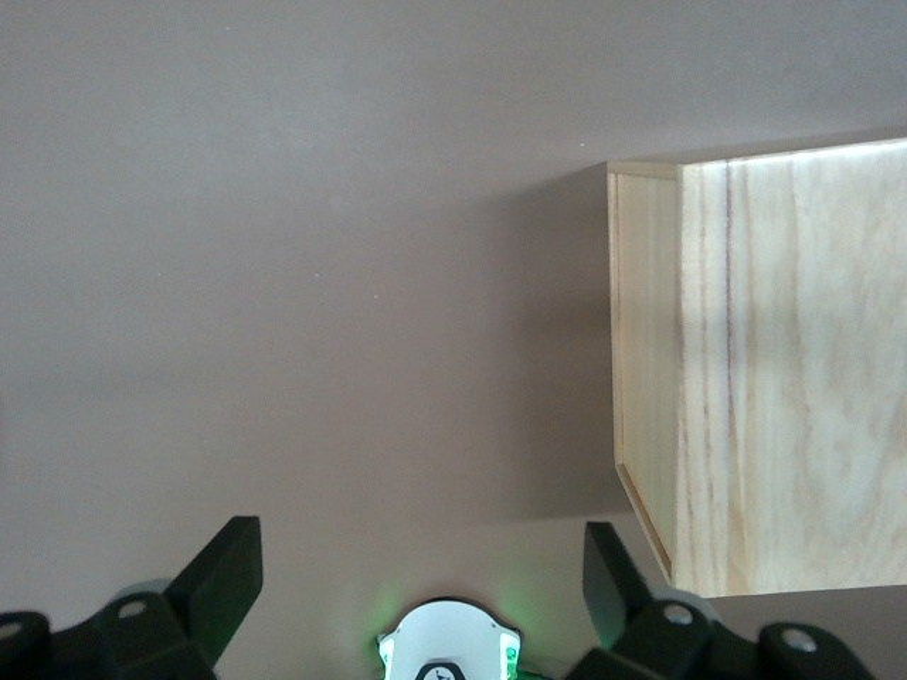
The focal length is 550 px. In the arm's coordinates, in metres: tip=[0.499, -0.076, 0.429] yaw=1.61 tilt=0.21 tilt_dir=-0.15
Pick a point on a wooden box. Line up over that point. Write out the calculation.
Wooden box: pixel (760, 265)
Going straight down, the gripper lands at: (463, 286)
Gap right in the picture ≈ 0.201 m
Gap up in the picture ≈ 0.050 m
Picture right, in the arm's axes = (cos(yaw), sin(yaw)) = (cos(1.61), sin(1.61)) = (-0.039, 0.999)
Picture up, in the arm's axes = (-sin(yaw), cos(yaw)) = (-0.999, -0.039)
Move = gap right · picture right + gap up · picture up = 0.201 · (-0.039, 0.999) + 0.050 · (-0.999, -0.039) = (-0.058, 0.199) m
Target = tip + move = (0.499, -0.076) + (-0.058, 0.199) = (0.441, 0.123) m
Distance to move = √((-0.058)² + 0.199²) = 0.207 m
Lined up already (within 0.02 m)? 0.207 ≥ 0.02, so no
